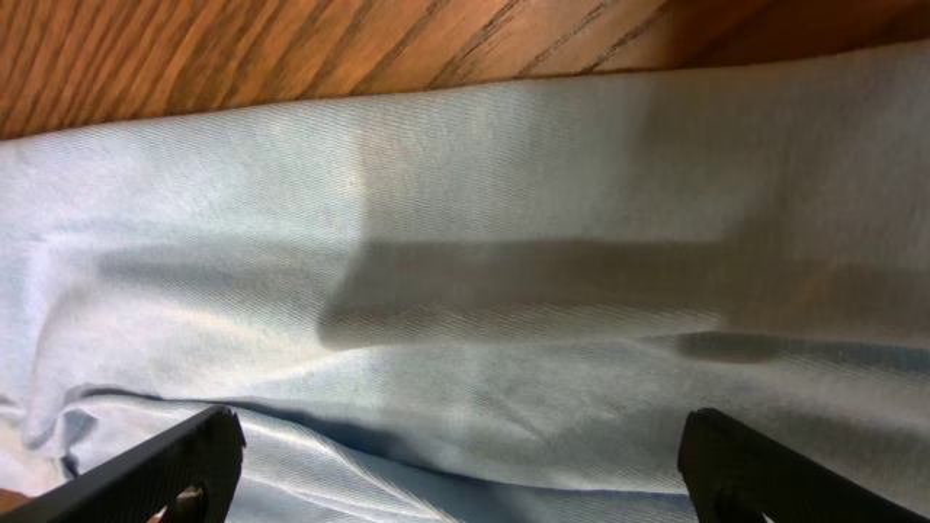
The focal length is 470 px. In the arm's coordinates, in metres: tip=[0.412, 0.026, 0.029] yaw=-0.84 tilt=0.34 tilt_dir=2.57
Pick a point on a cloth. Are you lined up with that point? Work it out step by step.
Cloth: at (470, 275)
Spot straight below the gripper: (505, 328)
Error right in the picture ≈ -0.011 m
Error up in the picture ≈ 0.014 m
Picture right, in the arm's axes = (cos(yaw), sin(yaw)) = (cos(-0.84), sin(-0.84)) = (0.667, -0.745)
Picture up, in the arm's axes = (-sin(yaw), cos(yaw)) = (0.745, 0.667)
Move = error right × picture right + error up × picture up = -0.011 × (0.667, -0.745) + 0.014 × (0.745, 0.667) = (0.003, 0.018) m
Goal = tip + move = (0.412, 0.026) + (0.003, 0.018) = (0.415, 0.044) m
Distance to move = √(0.003² + 0.018²) = 0.018 m
Lined up (within 0.02 m)? 0.018 < 0.02, so yes
